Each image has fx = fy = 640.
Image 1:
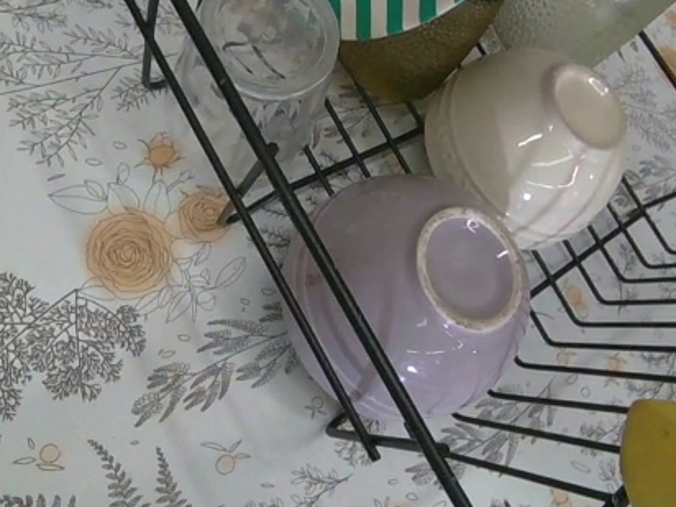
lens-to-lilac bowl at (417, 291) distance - 24.8 cm
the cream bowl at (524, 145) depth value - 31.5 cm
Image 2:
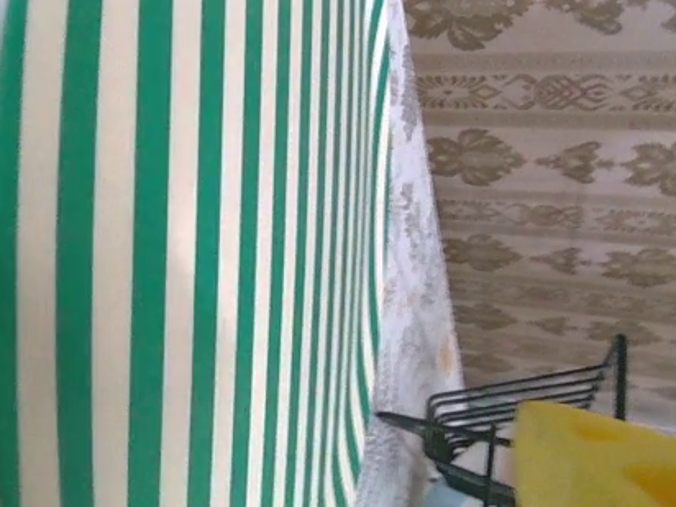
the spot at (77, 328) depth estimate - 8.0 cm
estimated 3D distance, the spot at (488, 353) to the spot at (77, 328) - 76.2 cm
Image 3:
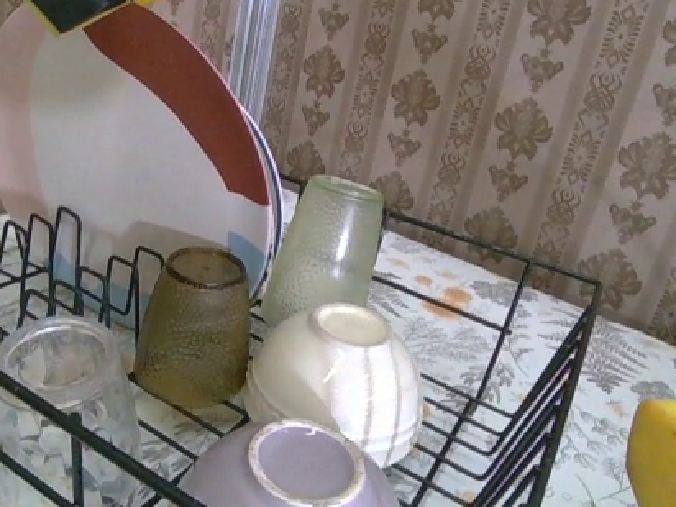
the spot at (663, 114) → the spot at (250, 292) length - 50.1 cm
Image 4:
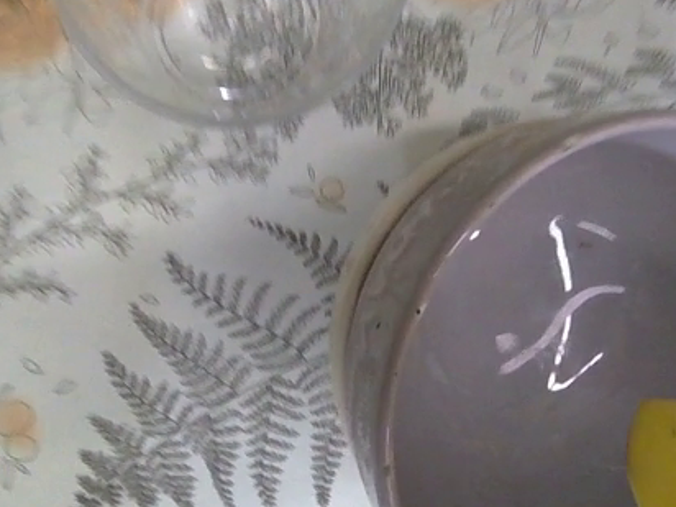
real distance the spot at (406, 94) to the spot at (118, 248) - 10.5 cm
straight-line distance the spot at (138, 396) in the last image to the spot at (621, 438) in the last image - 14.3 cm
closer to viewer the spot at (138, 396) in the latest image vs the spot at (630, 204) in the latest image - the spot at (630, 204) in the latest image
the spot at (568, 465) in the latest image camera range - 18.0 cm
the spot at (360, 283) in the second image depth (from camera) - 27.4 cm
